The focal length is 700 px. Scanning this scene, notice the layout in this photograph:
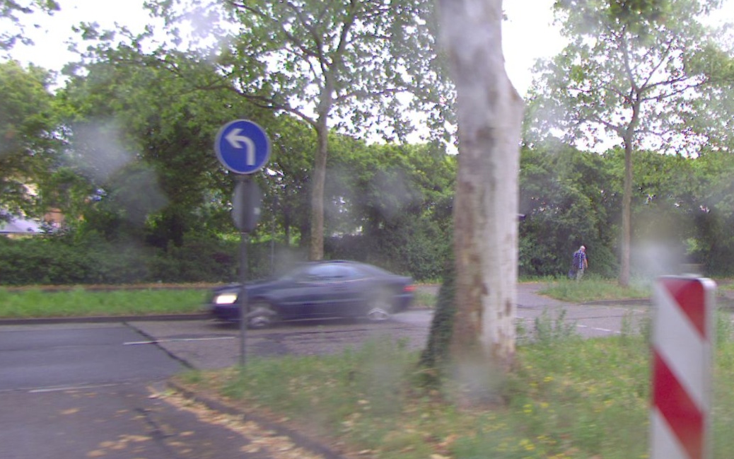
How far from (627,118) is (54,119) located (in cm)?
1896

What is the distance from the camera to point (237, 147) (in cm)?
821

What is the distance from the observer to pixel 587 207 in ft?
98.6

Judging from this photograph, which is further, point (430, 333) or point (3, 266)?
point (3, 266)

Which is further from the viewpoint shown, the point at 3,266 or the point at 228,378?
the point at 3,266

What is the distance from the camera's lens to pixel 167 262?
22883 millimetres

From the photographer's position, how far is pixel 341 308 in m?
15.2

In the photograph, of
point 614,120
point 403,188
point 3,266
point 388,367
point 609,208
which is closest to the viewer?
point 388,367

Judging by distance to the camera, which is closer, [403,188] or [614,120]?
[614,120]

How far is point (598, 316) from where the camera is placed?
15950 millimetres

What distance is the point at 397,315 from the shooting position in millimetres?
15804

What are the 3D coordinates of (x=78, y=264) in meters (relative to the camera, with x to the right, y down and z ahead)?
(-8.56, 1.05, 22.03)

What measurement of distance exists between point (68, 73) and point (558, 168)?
57.7 feet

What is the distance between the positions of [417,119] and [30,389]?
691 inches

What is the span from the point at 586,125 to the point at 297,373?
1926 centimetres

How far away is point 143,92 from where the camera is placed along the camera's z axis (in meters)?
18.7

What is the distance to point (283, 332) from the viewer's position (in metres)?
13.1

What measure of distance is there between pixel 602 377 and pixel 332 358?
327cm

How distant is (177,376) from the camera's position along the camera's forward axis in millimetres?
8440

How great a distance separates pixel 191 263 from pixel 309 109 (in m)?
6.07

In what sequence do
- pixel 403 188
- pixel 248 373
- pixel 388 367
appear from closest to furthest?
pixel 248 373 → pixel 388 367 → pixel 403 188

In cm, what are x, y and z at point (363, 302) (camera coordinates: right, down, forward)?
(-5, 155, 1542)

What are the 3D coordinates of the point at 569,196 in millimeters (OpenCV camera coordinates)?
(9070, -1440, 30373)
